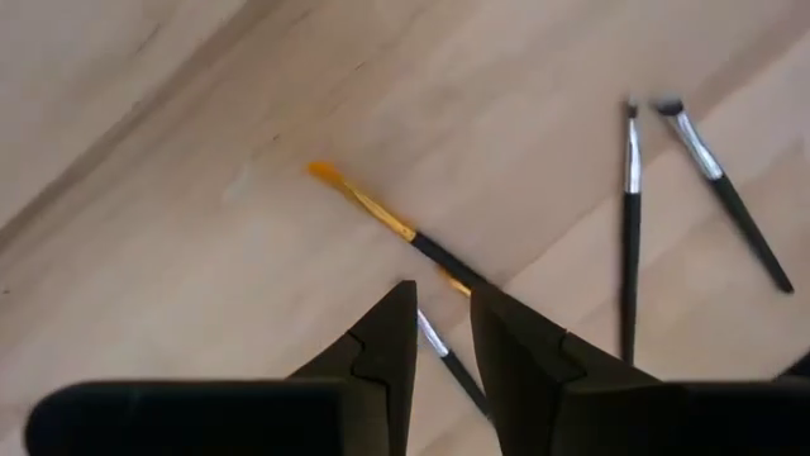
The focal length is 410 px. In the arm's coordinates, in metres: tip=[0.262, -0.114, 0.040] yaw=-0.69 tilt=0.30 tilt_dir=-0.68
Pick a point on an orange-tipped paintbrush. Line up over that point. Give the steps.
Orange-tipped paintbrush: at (381, 214)
Where the gripper would land: (397, 240)
Error right in the picture ≈ -0.007 m
Error up in the picture ≈ 0.011 m
Picture right, in the arm's axes = (cos(yaw), sin(yaw)) = (cos(-0.69), sin(-0.69)) = (0.771, -0.637)
Picture up, in the arm's axes = (-sin(yaw), cos(yaw)) = (0.637, 0.771)
Move = error right × picture right + error up × picture up = -0.007 × (0.771, -0.637) + 0.011 × (0.637, 0.771) = (0.002, 0.013) m
New position = tip + move = (0.262, -0.114) + (0.002, 0.013) = (0.264, -0.101) m
Length of the move = √(0.002² + 0.013²) = 0.013 m
Lined up to begin with (within 0.02 m)? 0.013 < 0.02, so yes
